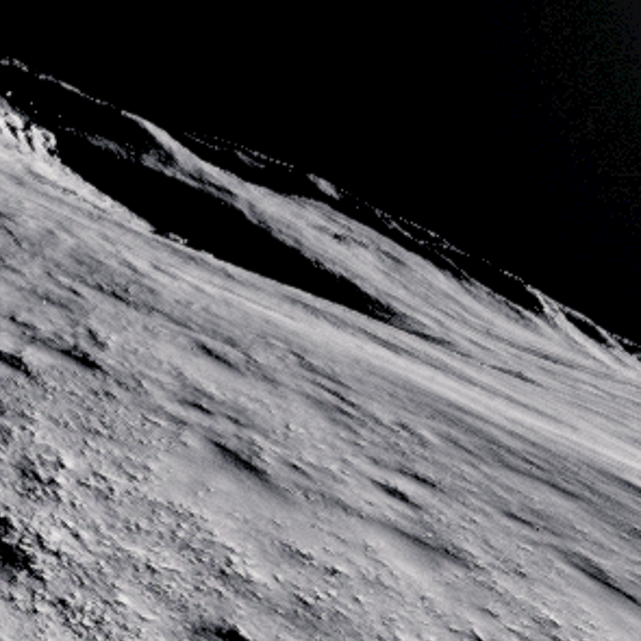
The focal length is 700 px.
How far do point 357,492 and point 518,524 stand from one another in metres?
2.45

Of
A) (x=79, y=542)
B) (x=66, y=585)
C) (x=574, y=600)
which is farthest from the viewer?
(x=574, y=600)

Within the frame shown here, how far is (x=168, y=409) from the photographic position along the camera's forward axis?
22.3 feet

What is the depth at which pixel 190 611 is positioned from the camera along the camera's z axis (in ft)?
11.3

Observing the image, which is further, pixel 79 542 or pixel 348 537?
pixel 348 537

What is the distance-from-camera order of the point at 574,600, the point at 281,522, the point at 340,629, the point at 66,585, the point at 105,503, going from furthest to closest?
the point at 574,600 > the point at 281,522 > the point at 105,503 > the point at 340,629 > the point at 66,585

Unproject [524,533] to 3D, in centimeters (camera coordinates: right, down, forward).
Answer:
(229, 246, 788)

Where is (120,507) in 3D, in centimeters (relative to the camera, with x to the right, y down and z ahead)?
(-131, 123, 429)

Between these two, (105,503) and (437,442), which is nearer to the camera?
(105,503)

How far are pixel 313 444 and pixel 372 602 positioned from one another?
3.37 metres

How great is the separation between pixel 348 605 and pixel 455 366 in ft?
183

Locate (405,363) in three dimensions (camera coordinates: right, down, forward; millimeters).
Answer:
(4977, 2974, 43072)

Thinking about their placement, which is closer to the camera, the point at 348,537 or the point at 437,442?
the point at 348,537

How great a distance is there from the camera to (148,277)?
49.5ft

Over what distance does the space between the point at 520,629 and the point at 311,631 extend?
2.14 meters

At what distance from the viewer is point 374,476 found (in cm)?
757

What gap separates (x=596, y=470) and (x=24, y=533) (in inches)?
523

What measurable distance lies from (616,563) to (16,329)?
7.36 metres

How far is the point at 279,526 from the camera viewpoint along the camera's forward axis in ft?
16.7

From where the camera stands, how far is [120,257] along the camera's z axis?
16.4 meters

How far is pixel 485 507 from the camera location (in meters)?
8.28

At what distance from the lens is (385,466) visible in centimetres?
820

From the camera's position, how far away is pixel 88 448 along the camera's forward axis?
5.00m
